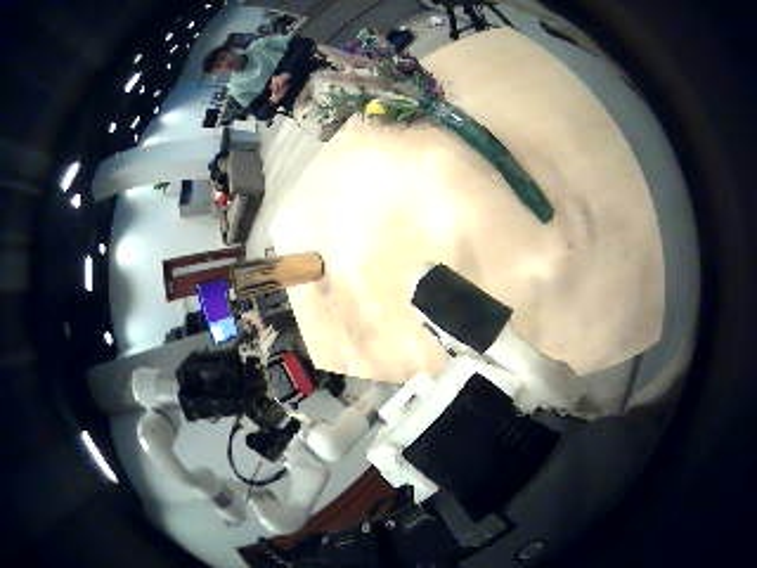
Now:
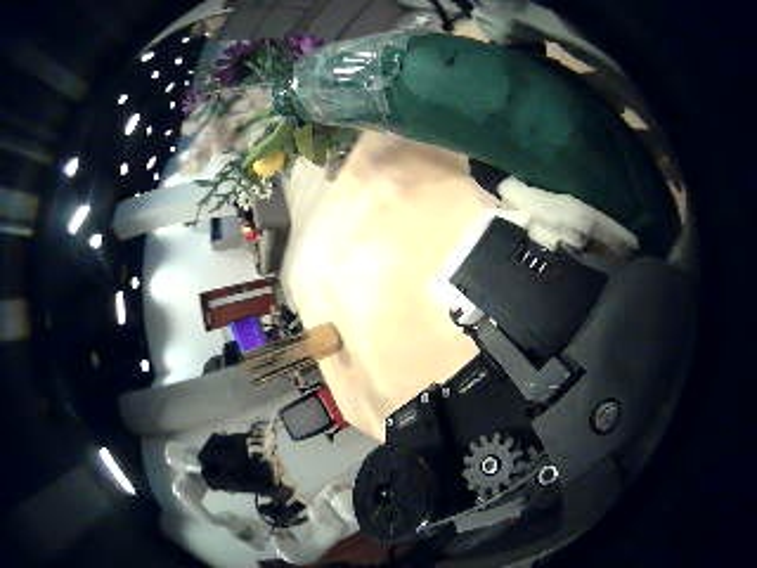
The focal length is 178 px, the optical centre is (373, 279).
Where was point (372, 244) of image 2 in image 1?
[369, 172]
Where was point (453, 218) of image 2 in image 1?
[432, 150]
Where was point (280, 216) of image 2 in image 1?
[255, 181]
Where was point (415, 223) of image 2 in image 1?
[406, 154]
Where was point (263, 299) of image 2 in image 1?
[227, 269]
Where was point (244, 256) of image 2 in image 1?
[211, 224]
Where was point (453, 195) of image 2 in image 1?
[433, 136]
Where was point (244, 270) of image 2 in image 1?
[210, 239]
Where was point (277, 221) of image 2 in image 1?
[252, 186]
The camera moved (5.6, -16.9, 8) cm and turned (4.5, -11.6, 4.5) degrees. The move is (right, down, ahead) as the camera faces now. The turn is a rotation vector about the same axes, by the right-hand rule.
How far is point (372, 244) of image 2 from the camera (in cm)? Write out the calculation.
Same point in image 1: (369, 172)
Lens distortion: too large to triangulate
Estimated depth: about 33.7 cm
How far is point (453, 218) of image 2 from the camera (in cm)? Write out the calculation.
Same point in image 1: (432, 150)
Lens distortion: too large to triangulate
Estimated depth: about 21.1 cm
